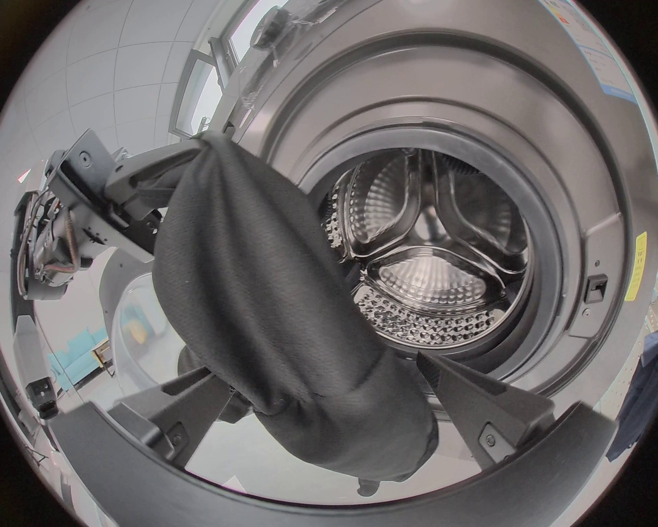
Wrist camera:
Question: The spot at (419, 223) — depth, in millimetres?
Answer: about 384 mm

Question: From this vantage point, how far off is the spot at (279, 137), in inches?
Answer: about 6.8 in

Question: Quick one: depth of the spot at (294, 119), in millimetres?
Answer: about 151 mm

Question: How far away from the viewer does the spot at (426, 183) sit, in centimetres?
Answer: about 33.6 cm

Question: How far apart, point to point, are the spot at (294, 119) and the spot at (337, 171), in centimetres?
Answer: about 7.5 cm

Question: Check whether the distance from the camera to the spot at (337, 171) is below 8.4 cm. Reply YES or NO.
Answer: NO

